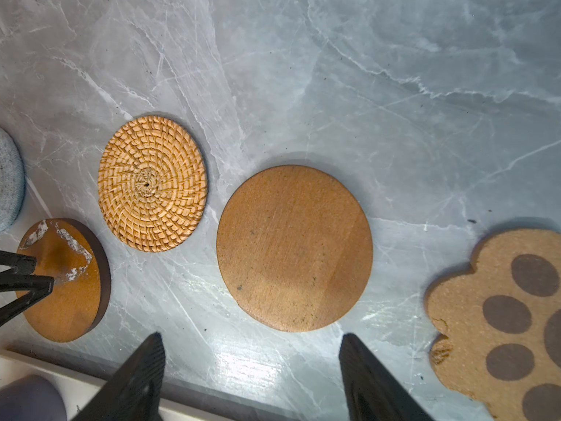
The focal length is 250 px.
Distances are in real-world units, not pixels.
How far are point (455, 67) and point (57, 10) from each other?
339 millimetres

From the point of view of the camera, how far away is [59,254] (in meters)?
0.209

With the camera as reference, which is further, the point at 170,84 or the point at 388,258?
the point at 170,84

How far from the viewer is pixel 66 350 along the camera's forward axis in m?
0.228

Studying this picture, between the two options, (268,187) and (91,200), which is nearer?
(268,187)

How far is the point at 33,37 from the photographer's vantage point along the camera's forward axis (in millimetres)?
218

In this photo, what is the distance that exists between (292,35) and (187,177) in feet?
0.413

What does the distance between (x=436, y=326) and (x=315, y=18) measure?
209mm

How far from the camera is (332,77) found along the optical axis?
17.5cm

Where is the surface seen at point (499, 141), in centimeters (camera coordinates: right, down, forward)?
(13.0, -3.8, 16.1)

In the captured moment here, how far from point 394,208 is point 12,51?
0.384 m

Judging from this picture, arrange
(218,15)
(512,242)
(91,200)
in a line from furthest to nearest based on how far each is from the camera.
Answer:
(91,200), (218,15), (512,242)

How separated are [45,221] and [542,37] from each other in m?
0.388

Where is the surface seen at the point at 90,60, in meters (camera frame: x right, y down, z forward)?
(-0.175, -0.128, 0.208)

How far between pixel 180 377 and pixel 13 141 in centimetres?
27.4

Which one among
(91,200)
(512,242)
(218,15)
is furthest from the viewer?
(91,200)

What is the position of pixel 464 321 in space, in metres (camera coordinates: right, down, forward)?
(0.112, 0.063, 0.163)

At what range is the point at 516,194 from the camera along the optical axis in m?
0.160

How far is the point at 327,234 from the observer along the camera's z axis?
0.170 metres

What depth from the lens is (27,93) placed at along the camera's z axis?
222 millimetres

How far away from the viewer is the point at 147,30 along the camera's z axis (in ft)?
0.649

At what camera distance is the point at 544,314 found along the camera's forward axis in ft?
0.517

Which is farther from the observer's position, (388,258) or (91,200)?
(91,200)
